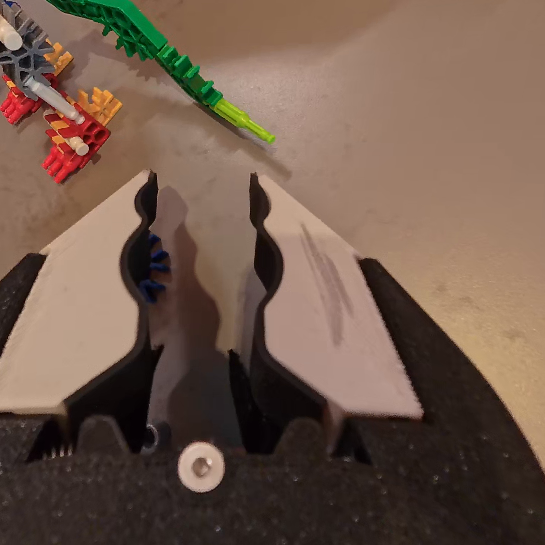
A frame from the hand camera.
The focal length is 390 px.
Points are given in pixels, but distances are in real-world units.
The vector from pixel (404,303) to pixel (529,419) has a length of 65 mm.
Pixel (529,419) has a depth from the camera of 129 mm.
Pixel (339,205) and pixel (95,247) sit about 90 mm from each other.
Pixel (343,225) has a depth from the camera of 145 mm.
